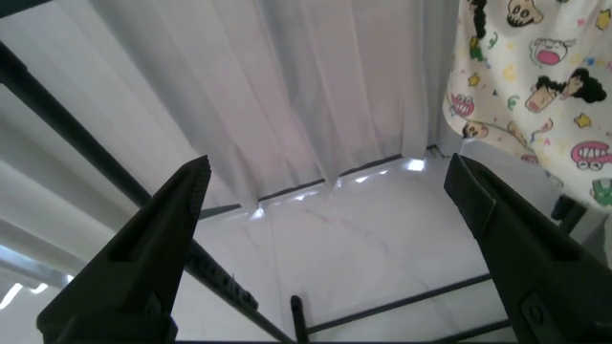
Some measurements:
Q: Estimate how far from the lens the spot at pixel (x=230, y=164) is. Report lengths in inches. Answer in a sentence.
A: Measured from the camera, the spot at pixel (x=230, y=164) is 50.1in away.
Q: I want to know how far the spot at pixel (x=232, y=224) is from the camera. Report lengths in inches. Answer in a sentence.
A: The estimated depth of the spot at pixel (x=232, y=224) from the camera is 55.9in.
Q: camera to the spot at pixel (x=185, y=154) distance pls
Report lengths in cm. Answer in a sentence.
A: The depth of the spot at pixel (x=185, y=154) is 118.0cm.
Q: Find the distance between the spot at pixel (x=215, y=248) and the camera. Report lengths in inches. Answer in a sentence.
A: Relative to the camera, the spot at pixel (x=215, y=248) sits at a depth of 53.4in.
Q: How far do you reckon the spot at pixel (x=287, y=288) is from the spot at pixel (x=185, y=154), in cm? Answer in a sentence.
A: The actual distance between the spot at pixel (x=287, y=288) and the spot at pixel (x=185, y=154) is close to 64.0cm.
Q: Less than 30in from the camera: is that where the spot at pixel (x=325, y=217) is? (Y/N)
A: N.
